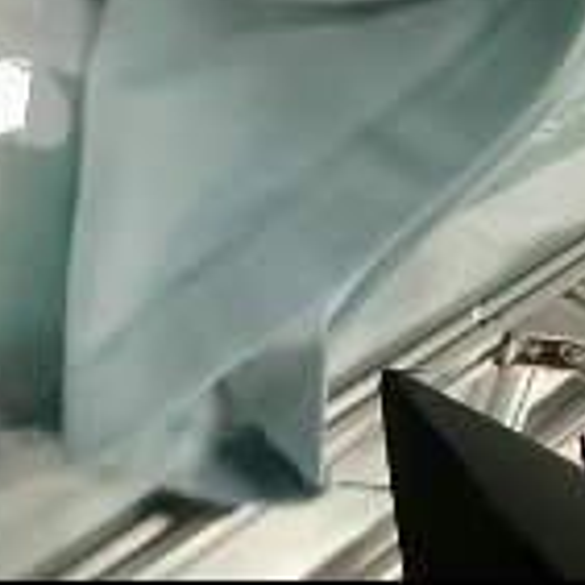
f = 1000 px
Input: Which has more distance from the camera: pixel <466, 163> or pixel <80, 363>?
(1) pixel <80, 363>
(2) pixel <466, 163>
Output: (2) pixel <466, 163>
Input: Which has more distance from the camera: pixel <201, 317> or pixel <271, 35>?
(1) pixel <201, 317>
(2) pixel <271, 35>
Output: (1) pixel <201, 317>
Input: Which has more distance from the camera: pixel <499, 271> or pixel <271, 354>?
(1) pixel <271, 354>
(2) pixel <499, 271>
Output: (2) pixel <499, 271>
